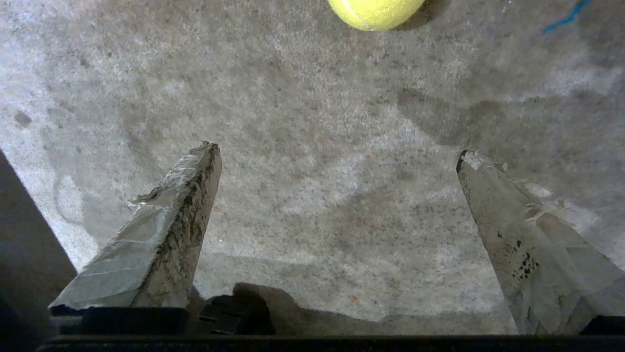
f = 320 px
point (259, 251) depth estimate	36.7 cm
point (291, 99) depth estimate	27.0 cm
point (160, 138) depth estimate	32.9 cm
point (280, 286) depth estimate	38.6 cm
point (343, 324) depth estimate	38.7 cm
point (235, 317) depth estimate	36.3 cm
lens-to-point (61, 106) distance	34.6 cm
